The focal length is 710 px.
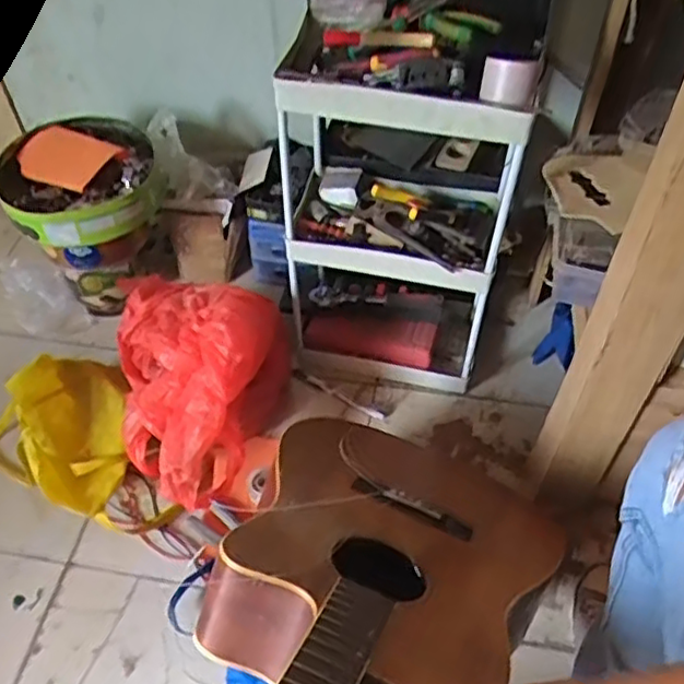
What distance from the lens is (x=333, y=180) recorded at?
1.115m

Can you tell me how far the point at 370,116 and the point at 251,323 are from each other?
13.77 inches

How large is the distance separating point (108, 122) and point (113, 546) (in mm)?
712

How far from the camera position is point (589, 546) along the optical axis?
1.038 meters

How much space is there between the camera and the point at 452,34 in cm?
83.5

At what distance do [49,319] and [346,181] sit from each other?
0.629 m

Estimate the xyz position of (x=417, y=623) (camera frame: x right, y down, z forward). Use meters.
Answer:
(0.067, 0.250, 0.624)

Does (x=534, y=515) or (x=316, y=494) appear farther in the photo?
(x=534, y=515)

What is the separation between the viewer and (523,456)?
113.6 centimetres

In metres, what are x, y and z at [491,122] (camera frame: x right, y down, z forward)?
(0.171, -0.250, 0.811)

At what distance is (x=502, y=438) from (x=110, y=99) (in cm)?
95.4

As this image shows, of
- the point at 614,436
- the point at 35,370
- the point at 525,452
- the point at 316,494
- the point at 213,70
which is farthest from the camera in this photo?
the point at 213,70

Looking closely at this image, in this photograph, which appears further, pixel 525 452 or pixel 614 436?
pixel 525 452

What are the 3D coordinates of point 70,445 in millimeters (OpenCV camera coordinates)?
(-397, 151, 1030)

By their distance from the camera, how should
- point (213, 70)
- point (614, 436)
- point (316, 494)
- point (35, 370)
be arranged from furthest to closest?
point (213, 70)
point (35, 370)
point (614, 436)
point (316, 494)

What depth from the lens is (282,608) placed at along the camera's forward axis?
2.115ft

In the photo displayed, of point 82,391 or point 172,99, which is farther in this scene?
point 172,99

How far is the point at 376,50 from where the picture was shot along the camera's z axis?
86.4 centimetres

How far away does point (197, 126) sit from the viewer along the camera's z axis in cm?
129.6

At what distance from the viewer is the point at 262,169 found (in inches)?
49.10

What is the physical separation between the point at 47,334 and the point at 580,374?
936mm

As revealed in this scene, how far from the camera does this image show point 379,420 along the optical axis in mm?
1175

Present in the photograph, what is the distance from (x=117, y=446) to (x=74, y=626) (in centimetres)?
25.2
